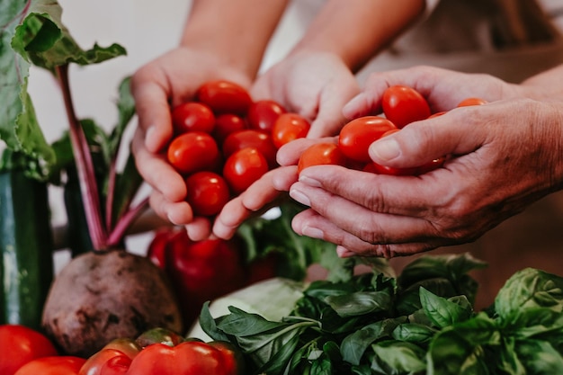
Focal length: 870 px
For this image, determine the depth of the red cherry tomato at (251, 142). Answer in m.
Depth: 0.539 m.

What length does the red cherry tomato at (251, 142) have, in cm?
Approximately 3.3 cm.

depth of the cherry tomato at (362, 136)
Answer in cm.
It's about 45.8 cm away.

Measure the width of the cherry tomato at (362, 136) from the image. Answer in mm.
Close to 23 mm.

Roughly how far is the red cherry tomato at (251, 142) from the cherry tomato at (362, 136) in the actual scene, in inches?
Estimated: 4.0 in.

